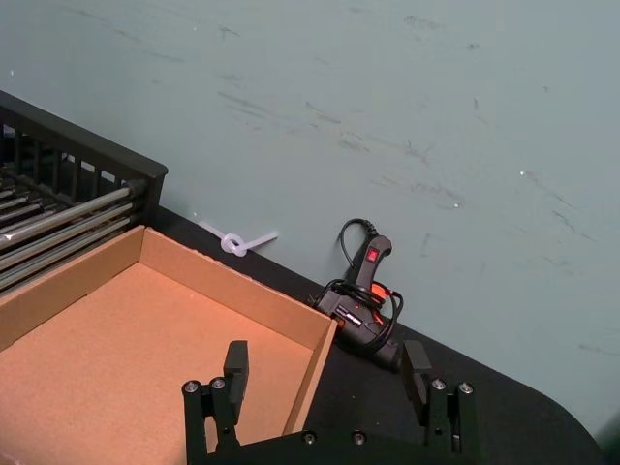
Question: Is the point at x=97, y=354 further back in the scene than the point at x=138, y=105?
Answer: No.

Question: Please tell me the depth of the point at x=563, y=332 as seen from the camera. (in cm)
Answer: Around 38.3 centimeters.

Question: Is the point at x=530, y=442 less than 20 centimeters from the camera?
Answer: No.

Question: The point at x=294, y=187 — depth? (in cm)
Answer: Around 41.1 centimeters.

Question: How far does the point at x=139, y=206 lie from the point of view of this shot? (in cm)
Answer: Around 34.5 centimeters.

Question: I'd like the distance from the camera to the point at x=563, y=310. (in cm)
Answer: Around 37.5 centimeters.

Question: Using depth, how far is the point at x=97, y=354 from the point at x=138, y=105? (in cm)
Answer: Around 29.4 centimeters.

